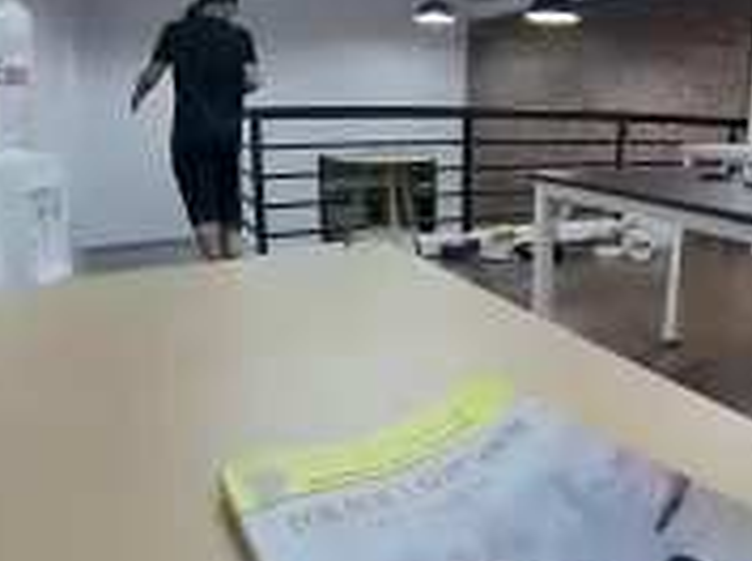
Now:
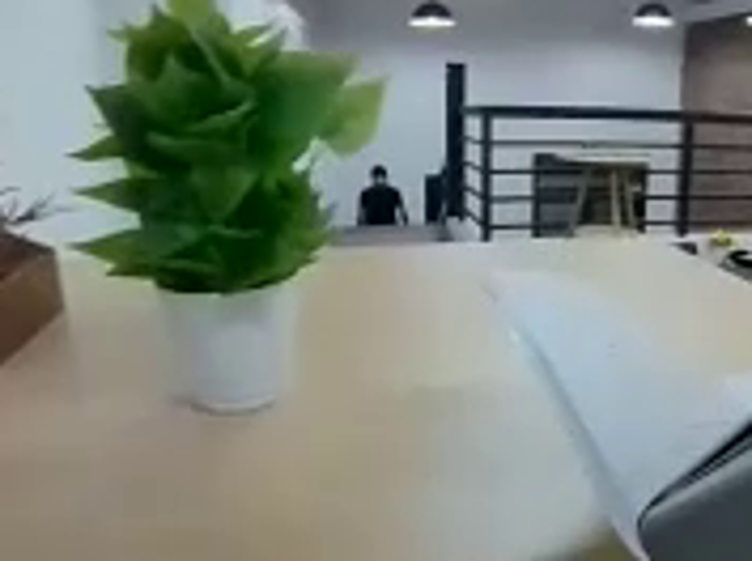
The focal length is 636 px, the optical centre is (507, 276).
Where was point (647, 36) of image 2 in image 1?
[430, 33]
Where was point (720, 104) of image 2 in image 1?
[503, 99]
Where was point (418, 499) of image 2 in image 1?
out of view
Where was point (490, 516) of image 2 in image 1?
out of view
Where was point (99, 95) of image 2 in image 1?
out of view
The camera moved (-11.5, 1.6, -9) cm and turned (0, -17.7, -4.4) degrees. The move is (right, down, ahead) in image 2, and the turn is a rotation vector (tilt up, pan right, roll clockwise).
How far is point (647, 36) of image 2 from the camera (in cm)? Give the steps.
Same point in image 1: (430, 33)
Lens distortion: too large to triangulate
Depth: about 529.3 cm
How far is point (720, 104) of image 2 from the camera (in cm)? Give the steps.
Same point in image 1: (503, 99)
Lens distortion: too large to triangulate
Depth: about 533.4 cm
